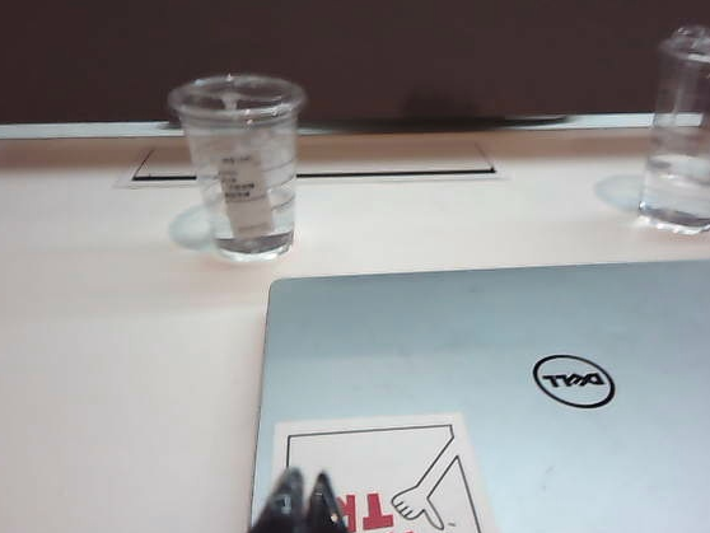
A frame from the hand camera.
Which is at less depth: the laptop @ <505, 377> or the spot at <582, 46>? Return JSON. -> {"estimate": "laptop @ <505, 377>"}
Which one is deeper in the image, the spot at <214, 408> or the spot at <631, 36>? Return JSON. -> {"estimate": "spot at <631, 36>"}
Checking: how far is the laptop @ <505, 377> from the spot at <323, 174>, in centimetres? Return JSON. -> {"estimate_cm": 35.2}
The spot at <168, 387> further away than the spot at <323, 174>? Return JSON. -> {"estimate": false}
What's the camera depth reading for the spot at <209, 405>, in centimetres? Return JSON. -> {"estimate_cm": 31.6}
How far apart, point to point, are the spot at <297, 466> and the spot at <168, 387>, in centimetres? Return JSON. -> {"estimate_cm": 10.8}
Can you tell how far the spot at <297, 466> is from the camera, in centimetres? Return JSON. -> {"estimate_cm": 25.8}
